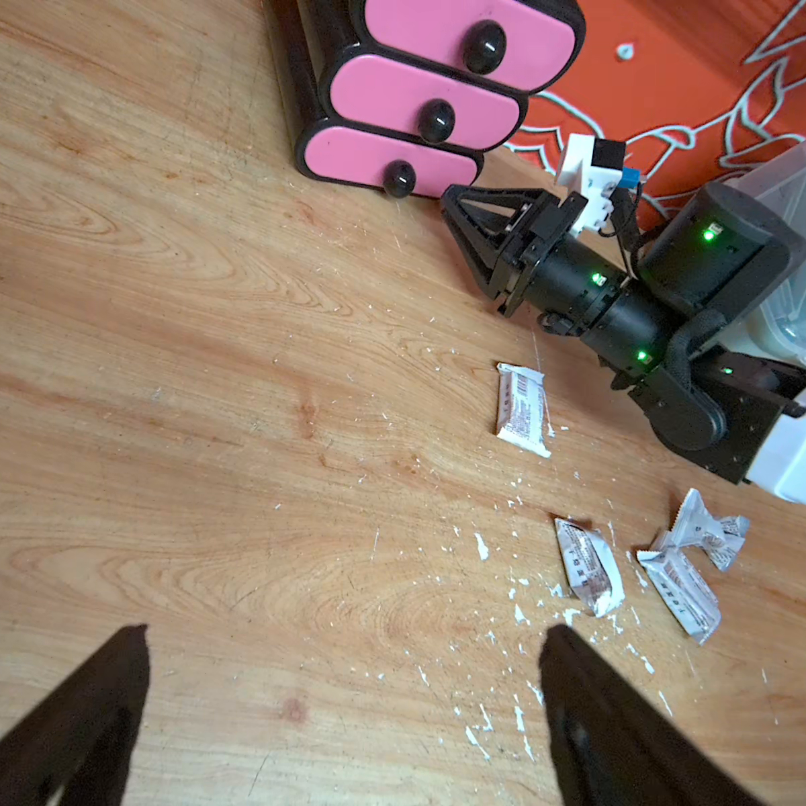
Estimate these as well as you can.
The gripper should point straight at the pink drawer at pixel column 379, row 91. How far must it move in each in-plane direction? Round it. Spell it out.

Right by three centimetres, up by thirteen centimetres

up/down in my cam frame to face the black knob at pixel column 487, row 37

Up

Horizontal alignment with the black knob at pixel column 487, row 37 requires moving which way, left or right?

Right

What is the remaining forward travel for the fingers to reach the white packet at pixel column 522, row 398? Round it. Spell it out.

Thirty centimetres

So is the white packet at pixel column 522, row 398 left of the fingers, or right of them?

Right

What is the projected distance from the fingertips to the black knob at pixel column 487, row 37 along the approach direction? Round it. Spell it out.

Thirty-three centimetres

